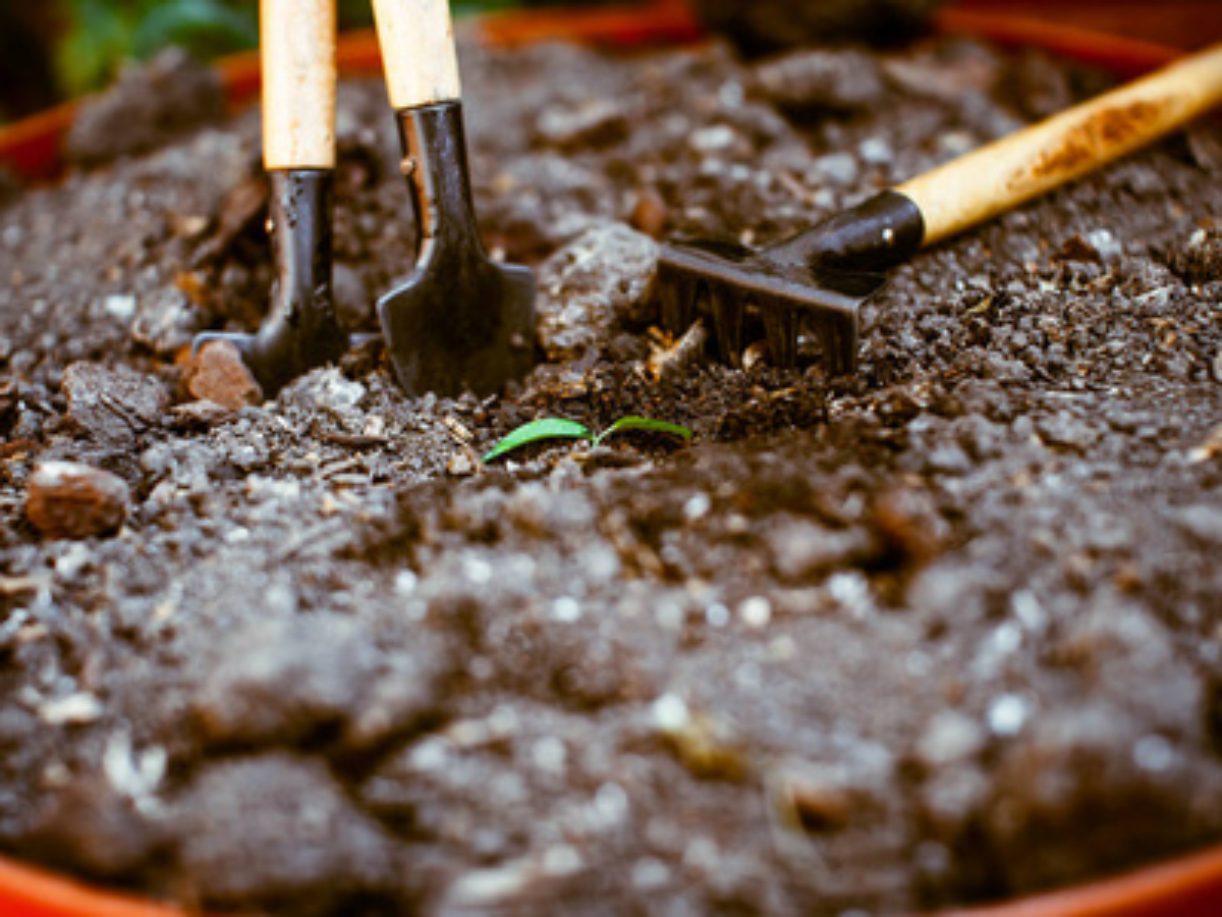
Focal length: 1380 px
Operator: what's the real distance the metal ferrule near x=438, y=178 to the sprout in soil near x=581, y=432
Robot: 2.7 in.
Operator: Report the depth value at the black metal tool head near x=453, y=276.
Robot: 12.5 in.
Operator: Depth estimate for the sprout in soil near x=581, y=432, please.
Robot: 11.5 in.
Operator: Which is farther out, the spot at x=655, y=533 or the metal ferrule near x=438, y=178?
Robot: The metal ferrule near x=438, y=178.
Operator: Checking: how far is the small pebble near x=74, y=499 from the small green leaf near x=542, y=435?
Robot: 3.7 in.
